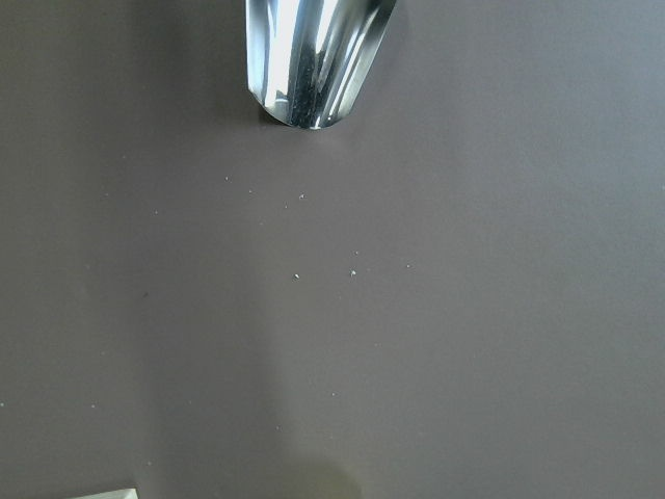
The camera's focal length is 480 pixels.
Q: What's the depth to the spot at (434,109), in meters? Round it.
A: Around 0.33m.
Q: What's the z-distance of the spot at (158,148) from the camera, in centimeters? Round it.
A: 33cm from the camera.
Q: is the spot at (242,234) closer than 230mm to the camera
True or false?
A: false
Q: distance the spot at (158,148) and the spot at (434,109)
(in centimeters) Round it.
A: They're about 19cm apart.
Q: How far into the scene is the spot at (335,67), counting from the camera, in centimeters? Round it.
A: Roughly 31cm from the viewpoint.
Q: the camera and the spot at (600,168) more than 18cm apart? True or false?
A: true
